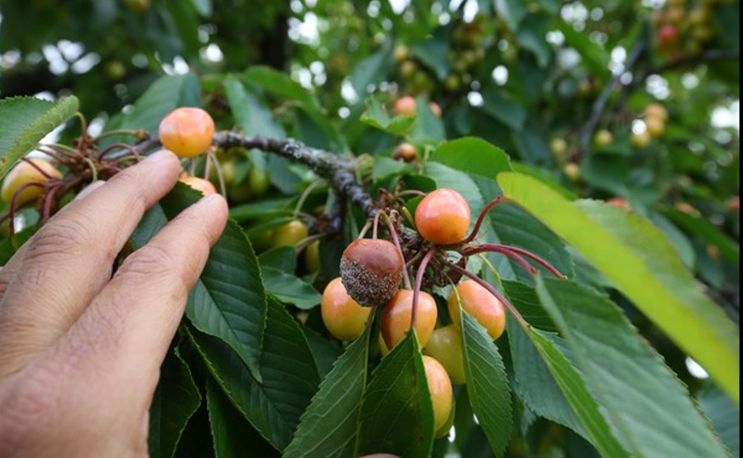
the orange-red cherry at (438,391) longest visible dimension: 0.021 m
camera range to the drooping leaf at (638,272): 0.212 m
